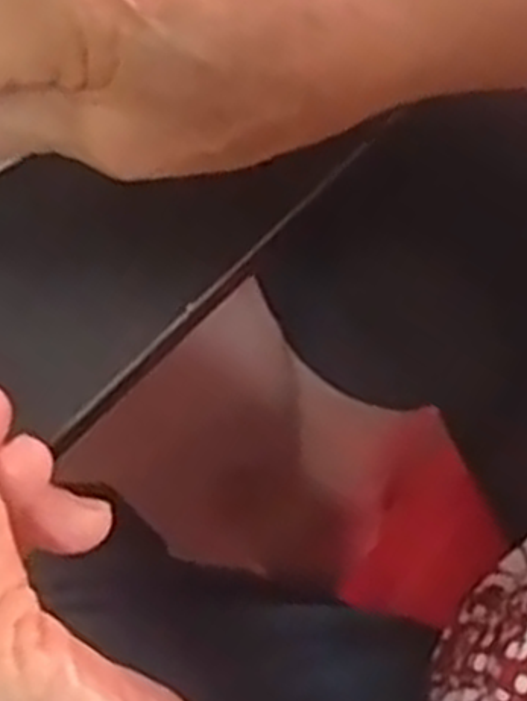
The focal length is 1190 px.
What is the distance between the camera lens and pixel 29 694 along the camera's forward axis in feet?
0.672

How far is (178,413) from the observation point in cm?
107.9

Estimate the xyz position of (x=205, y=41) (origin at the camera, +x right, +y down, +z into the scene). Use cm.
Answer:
(-1.2, -6.5, 24.8)

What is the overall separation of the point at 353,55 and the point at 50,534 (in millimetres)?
123

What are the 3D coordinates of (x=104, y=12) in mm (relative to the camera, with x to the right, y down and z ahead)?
(-33, -69, 240)

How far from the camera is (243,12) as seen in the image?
0.825ft

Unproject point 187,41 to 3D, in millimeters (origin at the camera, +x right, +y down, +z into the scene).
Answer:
(-16, -65, 247)

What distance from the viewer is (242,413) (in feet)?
3.417

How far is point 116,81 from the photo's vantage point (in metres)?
0.253

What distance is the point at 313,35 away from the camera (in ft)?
0.838

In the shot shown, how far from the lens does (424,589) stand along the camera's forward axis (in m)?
0.559

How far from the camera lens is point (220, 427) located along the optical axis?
1.061 meters

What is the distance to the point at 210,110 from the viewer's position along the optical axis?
10.11 inches

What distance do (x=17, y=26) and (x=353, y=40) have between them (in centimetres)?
7.2
